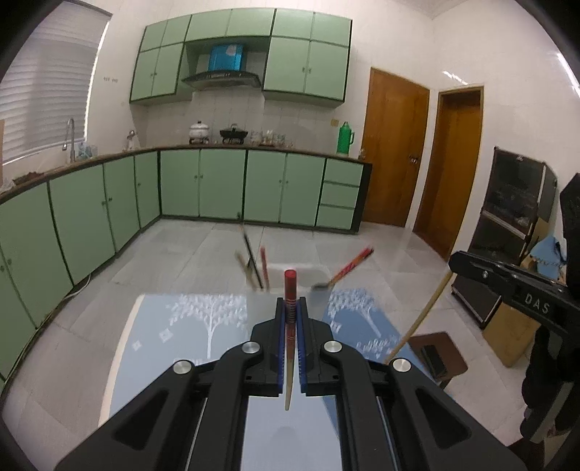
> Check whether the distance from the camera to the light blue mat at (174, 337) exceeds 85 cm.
no
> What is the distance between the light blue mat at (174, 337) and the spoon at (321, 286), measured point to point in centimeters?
I get 30 cm.
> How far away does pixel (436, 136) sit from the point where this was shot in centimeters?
Its depth is about 216 cm.
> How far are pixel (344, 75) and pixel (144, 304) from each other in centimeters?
It's about 235 cm.
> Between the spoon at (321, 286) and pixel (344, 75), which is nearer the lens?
The spoon at (321, 286) is in front.
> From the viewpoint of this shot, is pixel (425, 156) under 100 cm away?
no
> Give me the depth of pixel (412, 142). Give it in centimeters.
Looks like 237 cm.
